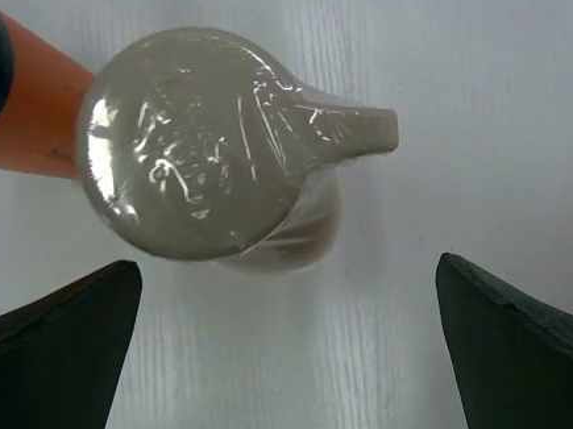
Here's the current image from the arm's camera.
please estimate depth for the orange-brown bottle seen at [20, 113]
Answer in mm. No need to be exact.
Approximately 175mm.
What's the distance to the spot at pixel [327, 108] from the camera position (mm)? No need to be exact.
Approximately 102mm.
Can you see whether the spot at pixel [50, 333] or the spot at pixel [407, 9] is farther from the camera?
The spot at pixel [407, 9].
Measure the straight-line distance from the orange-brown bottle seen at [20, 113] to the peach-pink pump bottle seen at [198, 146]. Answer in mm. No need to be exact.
Approximately 108mm.
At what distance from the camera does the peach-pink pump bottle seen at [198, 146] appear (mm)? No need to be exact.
Approximately 98mm.
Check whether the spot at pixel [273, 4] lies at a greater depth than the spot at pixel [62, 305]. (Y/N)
Y.
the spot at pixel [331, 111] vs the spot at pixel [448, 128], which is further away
The spot at pixel [448, 128].
